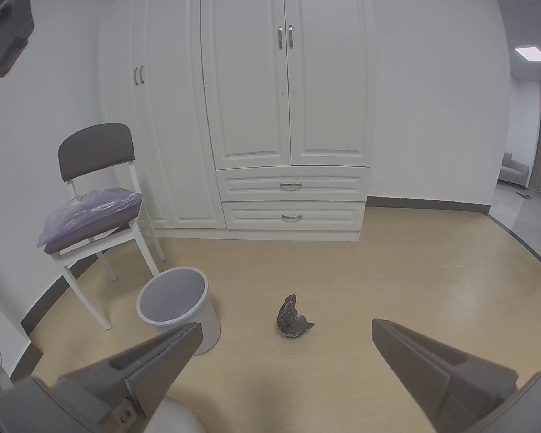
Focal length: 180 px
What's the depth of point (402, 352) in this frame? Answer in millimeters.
53 mm.
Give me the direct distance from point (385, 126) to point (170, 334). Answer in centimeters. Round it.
158 cm.
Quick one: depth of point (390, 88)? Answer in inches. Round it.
41 in.
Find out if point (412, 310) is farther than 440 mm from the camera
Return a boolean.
True
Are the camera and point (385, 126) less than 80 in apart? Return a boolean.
True
